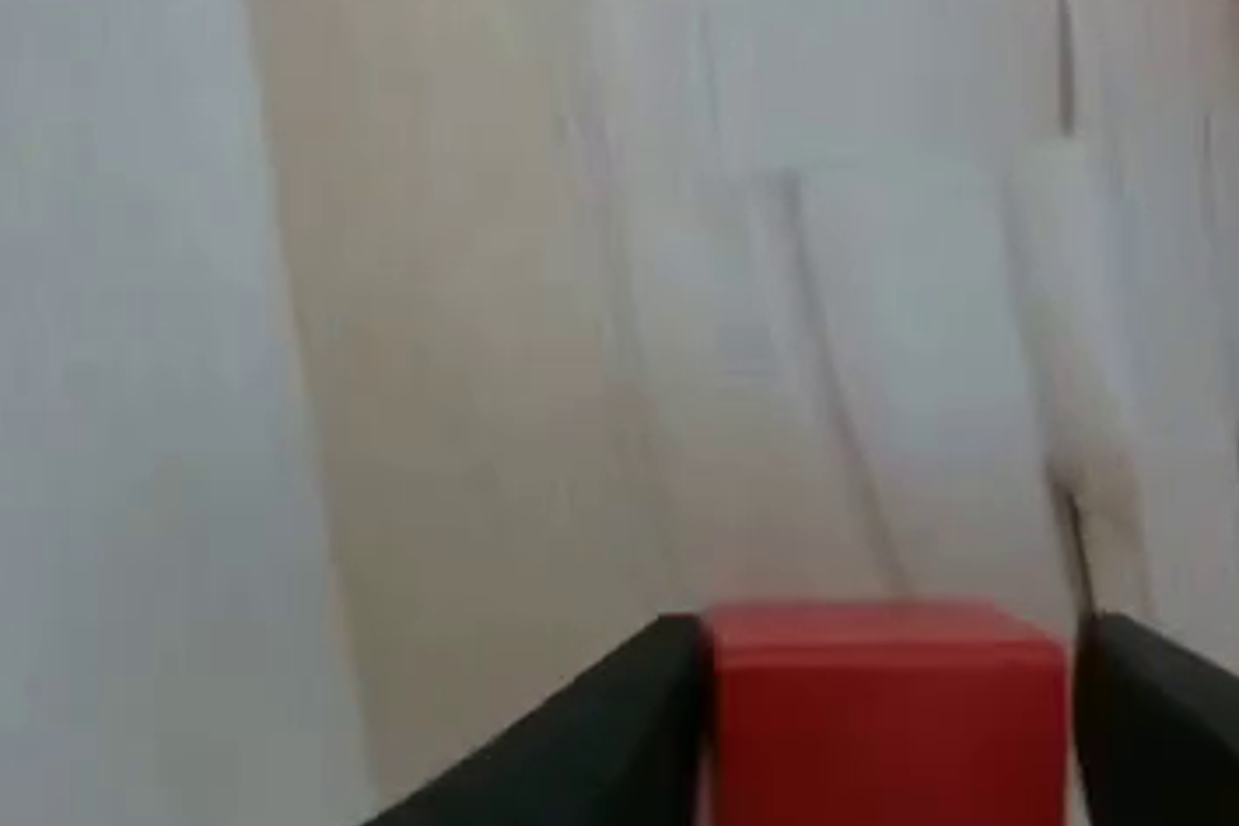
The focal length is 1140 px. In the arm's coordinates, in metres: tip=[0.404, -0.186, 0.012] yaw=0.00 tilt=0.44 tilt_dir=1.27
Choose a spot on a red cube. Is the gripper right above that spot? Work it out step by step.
Red cube: pixel (890, 705)
Going straight down, the gripper lands at: (896, 665)
Gap right in the image ≈ -0.004 m
Gap up in the image ≈ -0.002 m
Image right, in the arm's axes = (cos(yaw), sin(yaw)) = (cos(0.00), sin(0.00)) = (1.000, 0.000)
Image up, in the arm's axes = (-sin(yaw), cos(yaw)) = (0.000, 1.000)
Move = gap right * image right + gap up * image up = -0.004 * (1.000, 0.000) + (-0.002) * (0.000, 1.000) = (-0.004, -0.002) m
Goal = tip + move = (0.404, -0.186) + (-0.004, -0.002) = (0.400, -0.188) m
Length of the move = sqrt((-0.004)^2 + (-0.002)^2) = 0.004 m
Lined up (within 0.02 m)? 0.004 < 0.02, so yes
